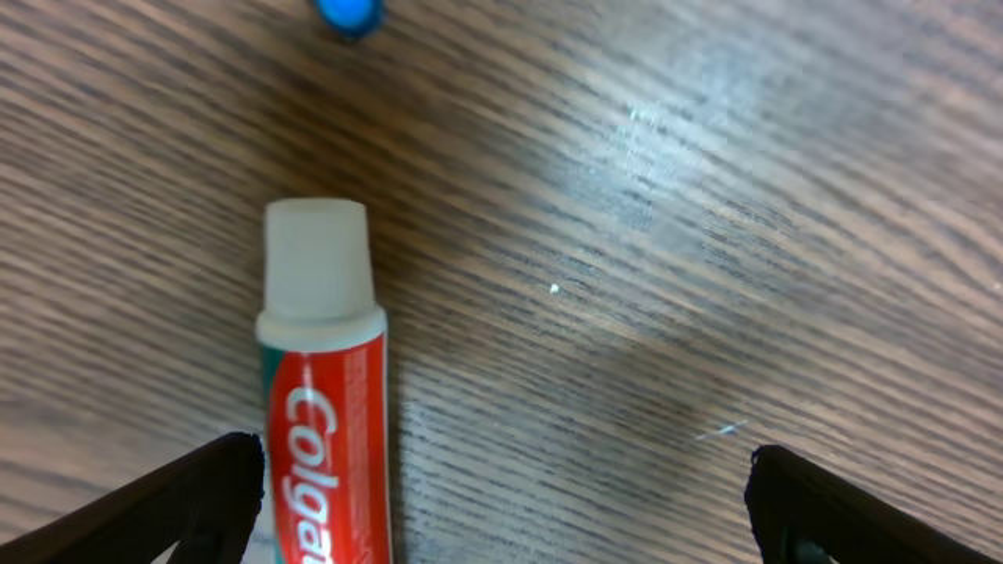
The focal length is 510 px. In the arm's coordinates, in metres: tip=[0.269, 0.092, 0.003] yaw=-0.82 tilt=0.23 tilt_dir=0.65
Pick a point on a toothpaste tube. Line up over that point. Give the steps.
Toothpaste tube: pixel (322, 423)
Going straight down, the gripper lands at: (497, 425)
Error right in the image ≈ -0.031 m
Error up in the image ≈ 0.010 m
Image right, in the arm's axes = (cos(yaw), sin(yaw)) = (cos(-0.82), sin(-0.82)) = (0.682, -0.731)
Image up, in the arm's axes = (-sin(yaw), cos(yaw)) = (0.731, 0.682)
Move = error right × image right + error up × image up = -0.031 × (0.682, -0.731) + 0.010 × (0.731, 0.682) = (-0.014, 0.029) m
Target = tip + move = (0.269, 0.092) + (-0.014, 0.029) = (0.255, 0.121) m
Length of the move = √((-0.014)² + 0.029²) = 0.032 m
Lined up already (within 0.02 m)? 0.032 ≥ 0.02, so no
